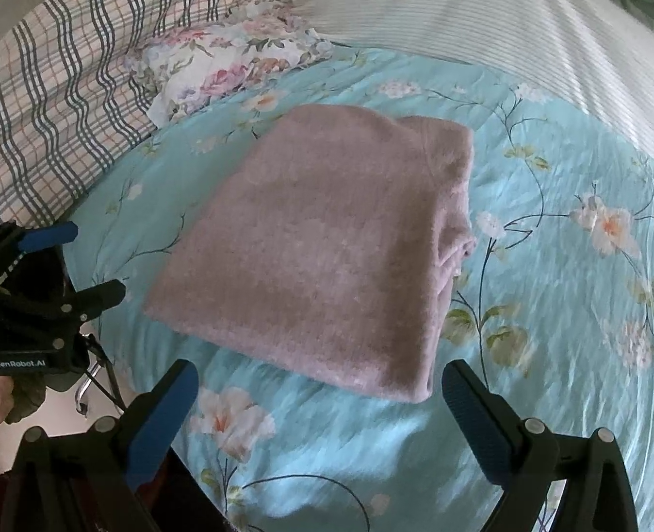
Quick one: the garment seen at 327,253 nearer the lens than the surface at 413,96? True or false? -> true
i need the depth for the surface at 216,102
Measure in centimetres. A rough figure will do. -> ~52cm
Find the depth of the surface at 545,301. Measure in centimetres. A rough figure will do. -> ~20cm
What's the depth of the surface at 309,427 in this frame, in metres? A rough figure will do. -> ~0.17m
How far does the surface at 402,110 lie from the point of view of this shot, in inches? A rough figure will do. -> ~15in
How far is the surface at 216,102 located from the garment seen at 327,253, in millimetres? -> ~507mm
